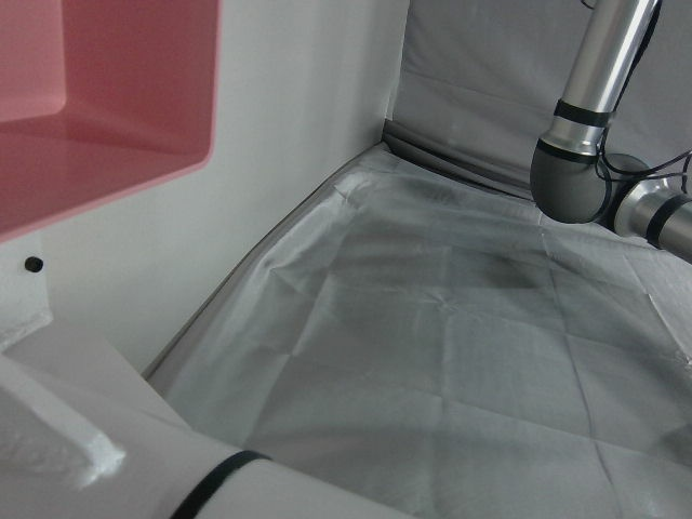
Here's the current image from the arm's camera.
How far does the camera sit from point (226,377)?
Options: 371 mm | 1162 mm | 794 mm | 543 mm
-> 543 mm
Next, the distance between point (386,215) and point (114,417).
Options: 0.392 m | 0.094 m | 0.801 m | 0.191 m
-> 0.801 m
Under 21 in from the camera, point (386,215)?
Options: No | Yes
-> No
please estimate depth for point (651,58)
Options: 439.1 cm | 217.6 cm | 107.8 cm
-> 107.8 cm
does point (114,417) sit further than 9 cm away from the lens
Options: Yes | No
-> Yes
